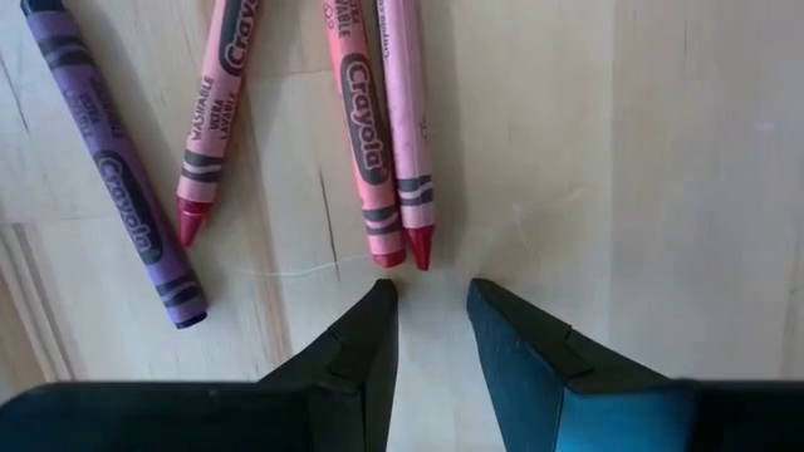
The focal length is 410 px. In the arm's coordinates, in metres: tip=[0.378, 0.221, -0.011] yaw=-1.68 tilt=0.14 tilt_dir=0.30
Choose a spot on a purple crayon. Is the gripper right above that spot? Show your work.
Purple crayon: pixel (54, 26)
Going straight down, the gripper lands at: (442, 300)
Gap right in the picture ≈ -0.086 m
Gap up in the picture ≈ 0.067 m
Picture right, in the arm's axes = (cos(yaw), sin(yaw)) = (cos(-1.68), sin(-1.68)) = (-0.109, -0.994)
Picture up, in the arm's axes = (-sin(yaw), cos(yaw)) = (0.994, -0.109)
Move = gap right × picture right + gap up × picture up = -0.086 × (-0.109, -0.994) + 0.067 × (0.994, -0.109) = (0.076, 0.078) m
Goal = tip + move = (0.378, 0.221) + (0.076, 0.078) = (0.454, 0.299) m
Distance to move = √(0.076² + 0.078²) = 0.109 m
Lined up (within 0.02 m)? 0.109 ≥ 0.02, so no
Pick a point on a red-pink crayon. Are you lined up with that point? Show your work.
Red-pink crayon: pixel (191, 200)
Going straight down, the gripper lands at: (442, 300)
Gap right in the picture ≈ -0.060 m
Gap up in the picture ≈ 0.029 m
Picture right, in the arm's axes = (cos(yaw), sin(yaw)) = (cos(-1.68), sin(-1.68)) = (-0.109, -0.994)
Picture up, in the arm's axes = (-sin(yaw), cos(yaw)) = (0.994, -0.109)
Move = gap right × picture right + gap up × picture up = -0.060 × (-0.109, -0.994) + 0.029 × (0.994, -0.109) = (0.035, 0.056) m
Goal = tip + move = (0.378, 0.221) + (0.035, 0.056) = (0.413, 0.277) m
Distance to move = √(0.035² + 0.056²) = 0.066 m
Lined up (within 0.02 m)? 0.066 ≥ 0.02, so no
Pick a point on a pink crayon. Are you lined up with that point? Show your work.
Pink crayon: pixel (372, 162)
Going straight down, the gripper lands at: (442, 300)
Gap right in the picture ≈ -0.016 m
Gap up in the picture ≈ 0.037 m
Picture right, in the arm's axes = (cos(yaw), sin(yaw)) = (cos(-1.68), sin(-1.68)) = (-0.109, -0.994)
Picture up, in the arm's axes = (-sin(yaw), cos(yaw)) = (0.994, -0.109)
Move = gap right × picture right + gap up × picture up = -0.016 × (-0.109, -0.994) + 0.037 × (0.994, -0.109) = (0.039, 0.012) m
Goal = tip + move = (0.378, 0.221) + (0.039, 0.012) = (0.417, 0.233) m
Distance to move = √(0.039² + 0.012²) = 0.041 m
Lined up (within 0.02 m)? 0.041 ≥ 0.02, so no
